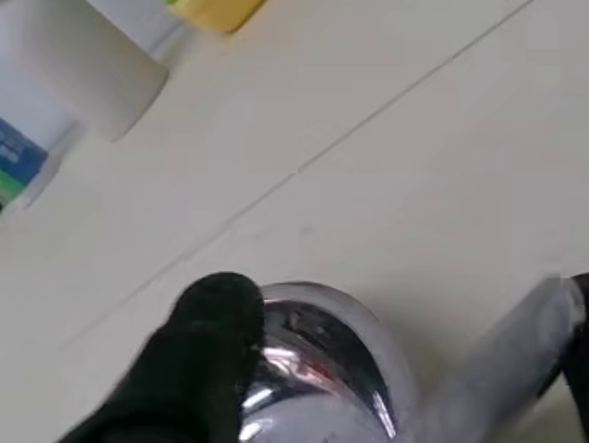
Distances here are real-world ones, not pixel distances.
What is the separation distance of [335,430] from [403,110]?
0.412ft

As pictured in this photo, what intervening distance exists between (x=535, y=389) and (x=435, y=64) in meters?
0.175

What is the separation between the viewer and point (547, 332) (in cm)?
8.6

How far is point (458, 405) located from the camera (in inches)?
3.69

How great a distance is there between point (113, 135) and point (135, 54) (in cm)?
6.4

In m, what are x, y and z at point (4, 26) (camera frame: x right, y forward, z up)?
(-0.201, 0.480, 0.135)

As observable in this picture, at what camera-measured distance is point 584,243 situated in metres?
0.142

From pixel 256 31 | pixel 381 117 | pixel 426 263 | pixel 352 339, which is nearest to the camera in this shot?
pixel 352 339

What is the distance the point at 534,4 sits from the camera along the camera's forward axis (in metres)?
0.220

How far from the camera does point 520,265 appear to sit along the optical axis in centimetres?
15.1

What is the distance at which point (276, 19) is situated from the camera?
414mm

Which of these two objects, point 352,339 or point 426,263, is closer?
point 352,339

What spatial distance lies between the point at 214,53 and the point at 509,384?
41.9 centimetres

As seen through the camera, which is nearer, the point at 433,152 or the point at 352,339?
the point at 352,339

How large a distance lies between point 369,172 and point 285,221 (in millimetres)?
41

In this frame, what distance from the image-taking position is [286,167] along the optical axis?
28.0cm

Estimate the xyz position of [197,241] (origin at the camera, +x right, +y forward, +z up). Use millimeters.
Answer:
(-43, 300, -9)

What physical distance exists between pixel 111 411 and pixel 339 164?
0.184 metres

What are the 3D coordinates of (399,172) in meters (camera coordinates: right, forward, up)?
(0.034, 0.215, 0.016)

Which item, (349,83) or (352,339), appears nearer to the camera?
(352,339)

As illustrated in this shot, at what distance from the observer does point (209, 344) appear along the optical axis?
0.283ft

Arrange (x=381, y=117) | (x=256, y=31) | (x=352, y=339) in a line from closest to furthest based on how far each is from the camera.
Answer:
(x=352, y=339) < (x=381, y=117) < (x=256, y=31)

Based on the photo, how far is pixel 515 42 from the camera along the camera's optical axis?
0.213 m
